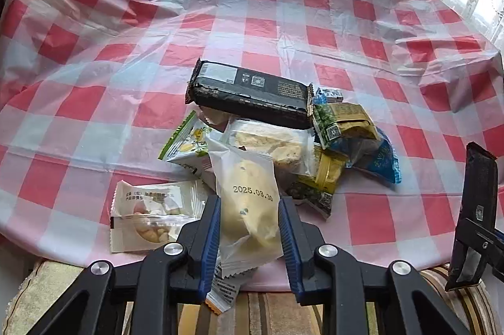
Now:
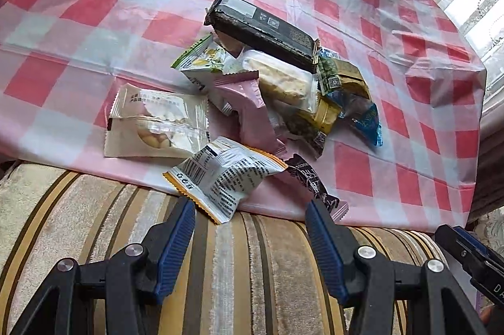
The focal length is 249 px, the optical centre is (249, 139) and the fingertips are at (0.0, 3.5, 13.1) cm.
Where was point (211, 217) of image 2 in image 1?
[212, 308]
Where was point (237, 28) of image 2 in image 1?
[219, 100]
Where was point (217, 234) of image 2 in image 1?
[219, 324]
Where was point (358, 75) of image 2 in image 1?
[360, 115]
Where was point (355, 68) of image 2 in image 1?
[356, 106]
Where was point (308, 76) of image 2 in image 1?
[302, 135]
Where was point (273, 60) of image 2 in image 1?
[262, 127]
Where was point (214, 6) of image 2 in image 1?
[193, 79]
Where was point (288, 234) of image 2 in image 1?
[294, 313]
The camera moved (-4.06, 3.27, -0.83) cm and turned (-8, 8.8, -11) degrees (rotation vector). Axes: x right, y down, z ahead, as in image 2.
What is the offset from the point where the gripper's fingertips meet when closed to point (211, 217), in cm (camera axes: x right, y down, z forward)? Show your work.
In image 1: (212, 308)
Lens distortion: too large to triangulate
Depth by eye ≈ 14.8 cm
Right of the camera ≈ -2.3 cm
Down from the camera ≈ 4.8 cm
Offset = (right, down, depth) − fingertips = (-2.3, 4.8, 14.8) − (0.0, 3.5, 13.1) = (-2.3, 1.3, 1.7) cm
Is that point where the fingertips would close? maybe
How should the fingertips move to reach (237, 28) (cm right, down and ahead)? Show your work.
In image 1: (219, 100)
Lens distortion: small
Without the rotation = (219, 100) rotated by (8, -8.8, 11) degrees = (190, 53)
Shift in x = 190 − 237 = -47 px
Pixels from centre = 190 − 249 = -59 px
Depth = (focal length × move right − pixels from centre × move ahead) ÷ shift = (249 × (-4.06) − (-59) × (-0.83)) ÷ (-47) = (-1010.94 − 48.97) ÷ (-47) = -1059.91 ÷ (-47) = 22.6 cm
Right of the camera ≈ -1.2 cm
Down from the camera ≈ -10.9 cm
Offset = (right, down, depth) − fingertips = (-1.2, -10.9, 22.6) − (0.0, 3.5, 13.1) = (-1.2, -14.4, 9.5) cm
Is that point where the fingertips would close? no
